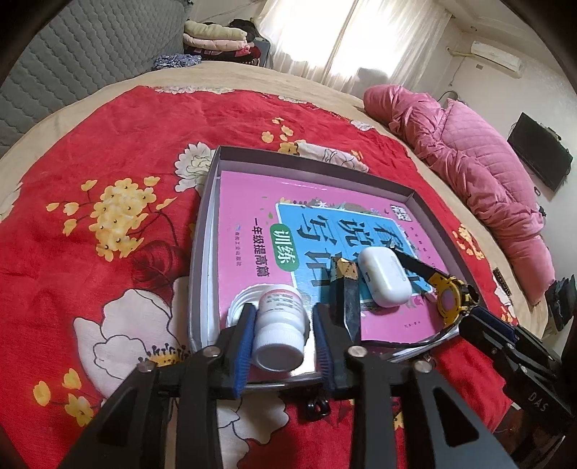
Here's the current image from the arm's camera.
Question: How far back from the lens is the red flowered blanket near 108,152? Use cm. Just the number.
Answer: 19.3

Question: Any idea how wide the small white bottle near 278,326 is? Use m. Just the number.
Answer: 0.027

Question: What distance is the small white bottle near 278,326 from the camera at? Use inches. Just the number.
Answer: 4.0

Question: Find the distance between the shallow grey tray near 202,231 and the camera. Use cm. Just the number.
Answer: 14.6

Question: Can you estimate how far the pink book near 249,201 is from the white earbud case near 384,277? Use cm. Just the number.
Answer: 14.3

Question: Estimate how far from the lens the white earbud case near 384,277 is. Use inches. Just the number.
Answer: 6.7

